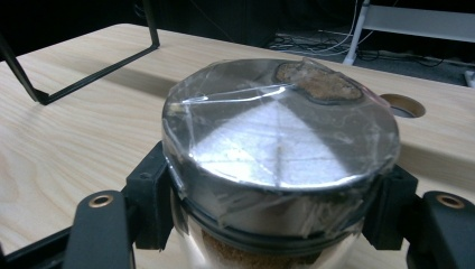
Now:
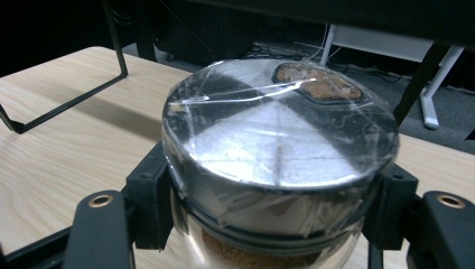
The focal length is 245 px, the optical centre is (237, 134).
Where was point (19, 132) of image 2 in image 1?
[44, 104]
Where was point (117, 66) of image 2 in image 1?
[147, 39]
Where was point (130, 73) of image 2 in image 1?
[162, 45]
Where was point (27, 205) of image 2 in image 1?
[52, 181]
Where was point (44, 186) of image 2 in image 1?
[72, 160]
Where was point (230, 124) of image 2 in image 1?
moved
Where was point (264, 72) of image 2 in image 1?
moved
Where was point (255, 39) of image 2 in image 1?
[278, 30]
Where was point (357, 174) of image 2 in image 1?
on the gripper
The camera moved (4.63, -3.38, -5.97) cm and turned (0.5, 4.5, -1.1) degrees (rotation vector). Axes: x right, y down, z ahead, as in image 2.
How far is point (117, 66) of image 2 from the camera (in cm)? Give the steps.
In image 1: (147, 39)
Lens distortion: small
Without the rotation = (147, 39) rotated by (-0.5, -4.5, 1.1) degrees = (127, 36)
Shift in y = 36 - 66 = -30 px
Pixels from centre = 36 - 134 = -98 px
Depth = (focal length * move down - pixels from centre * move ahead) / shift = (245 * (-3.38) - (-98) * (-5.97)) / (-30) = (-828.1 - 585.06) / (-30) = -1413.16 / (-30) = 47.1 cm
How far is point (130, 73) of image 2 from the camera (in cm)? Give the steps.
In image 1: (162, 45)
Lens distortion: small
Without the rotation = (162, 45) rotated by (-0.5, -4.5, 1.1) degrees = (142, 43)
Shift in y = 43 - 73 = -30 px
Pixels from centre = 43 - 134 = -91 px
Depth = (focal length * move down - pixels from centre * move ahead) / shift = (245 * (-3.38) - (-91) * (-5.97)) / (-30) = (-828.1 - 543.27) / (-30) = -1371.37 / (-30) = 45.7 cm
